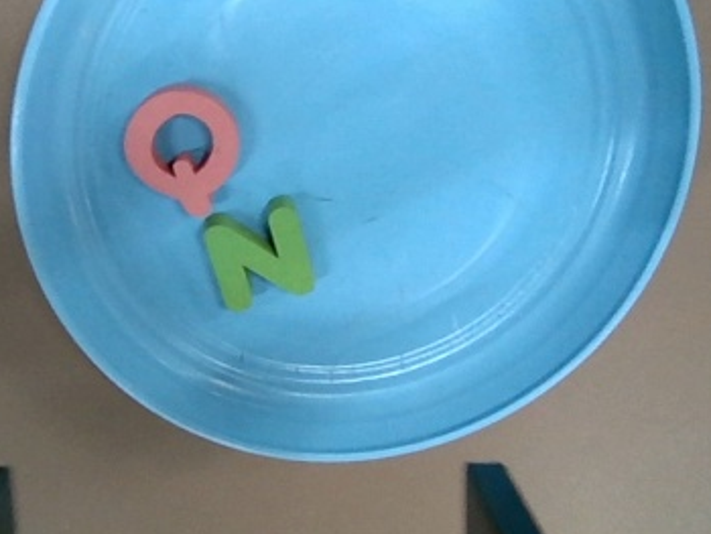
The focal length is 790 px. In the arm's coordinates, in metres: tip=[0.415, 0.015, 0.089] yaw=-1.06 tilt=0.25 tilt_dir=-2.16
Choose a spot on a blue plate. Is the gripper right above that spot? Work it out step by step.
Blue plate: at (449, 72)
Going straight down, the gripper lands at: (221, 301)
Offset right in the picture ~ 0.071 m
Offset up in the picture ~ 0.067 m
Picture right, in the arm's axes = (cos(yaw), sin(yaw)) = (cos(-1.06), sin(-1.06)) = (0.489, -0.872)
Picture up, in the arm's axes = (-sin(yaw), cos(yaw)) = (0.872, 0.489)
Move = offset right * picture right + offset up * picture up = 0.071 * (0.489, -0.872) + 0.067 * (0.872, 0.489) = (0.093, -0.029) m
Target = tip + move = (0.415, 0.015) + (0.093, -0.029) = (0.508, -0.014) m
Length of the move = sqrt(0.093**2 + (-0.029)**2) = 0.097 m
Lined up (within 0.02 m)? 0.097 >= 0.02, so no
